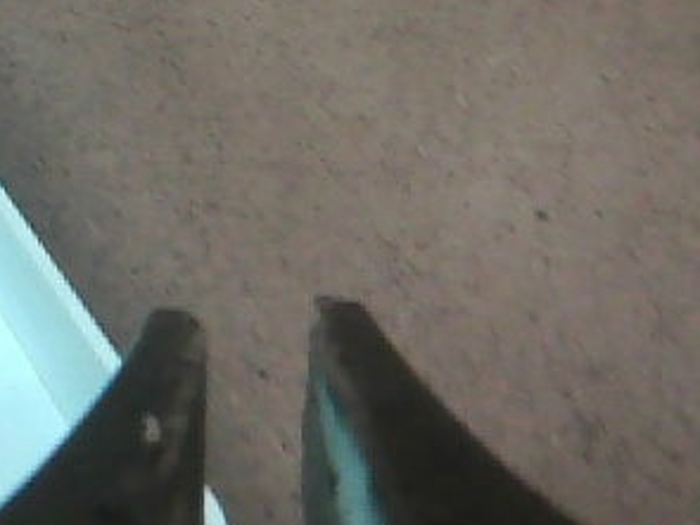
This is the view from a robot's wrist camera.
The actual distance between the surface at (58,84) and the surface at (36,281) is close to 193 mm.
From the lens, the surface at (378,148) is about 474 mm away.
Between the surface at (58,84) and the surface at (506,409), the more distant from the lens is the surface at (58,84).
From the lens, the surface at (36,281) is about 320 mm away.
